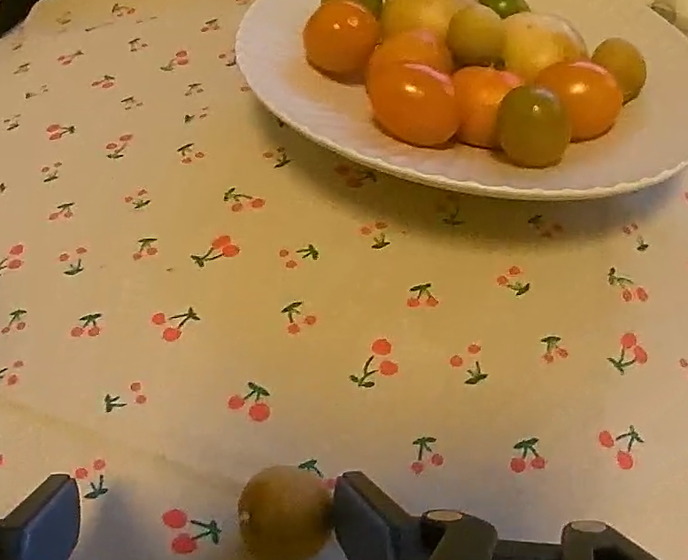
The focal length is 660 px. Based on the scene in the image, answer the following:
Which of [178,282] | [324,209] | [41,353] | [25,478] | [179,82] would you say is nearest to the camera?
[25,478]

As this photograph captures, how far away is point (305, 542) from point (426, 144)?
15.2cm

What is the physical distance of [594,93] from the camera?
0.243 metres

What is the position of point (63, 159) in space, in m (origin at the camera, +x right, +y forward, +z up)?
(-0.131, 0.289, 0.060)

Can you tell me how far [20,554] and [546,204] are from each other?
229mm

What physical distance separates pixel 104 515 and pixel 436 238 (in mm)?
152

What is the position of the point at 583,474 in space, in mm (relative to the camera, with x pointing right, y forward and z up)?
(74, 182, -55)

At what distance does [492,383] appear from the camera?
20.4cm

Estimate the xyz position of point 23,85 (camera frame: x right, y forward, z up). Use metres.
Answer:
(-0.181, 0.341, 0.118)

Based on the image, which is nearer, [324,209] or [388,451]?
[388,451]

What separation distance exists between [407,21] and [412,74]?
60 millimetres

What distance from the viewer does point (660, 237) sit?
25.1cm

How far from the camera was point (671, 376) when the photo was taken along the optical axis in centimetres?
20.7

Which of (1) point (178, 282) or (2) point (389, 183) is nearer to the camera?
(1) point (178, 282)

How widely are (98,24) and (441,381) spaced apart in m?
0.328

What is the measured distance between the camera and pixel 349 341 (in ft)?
0.709

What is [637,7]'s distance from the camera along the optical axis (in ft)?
0.975

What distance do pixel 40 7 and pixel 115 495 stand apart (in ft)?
1.241

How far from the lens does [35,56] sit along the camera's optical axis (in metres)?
0.361

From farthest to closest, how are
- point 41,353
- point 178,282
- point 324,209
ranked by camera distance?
point 324,209, point 178,282, point 41,353

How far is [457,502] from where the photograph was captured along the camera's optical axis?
177 millimetres

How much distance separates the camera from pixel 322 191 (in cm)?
26.6

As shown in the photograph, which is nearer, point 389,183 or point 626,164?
point 626,164
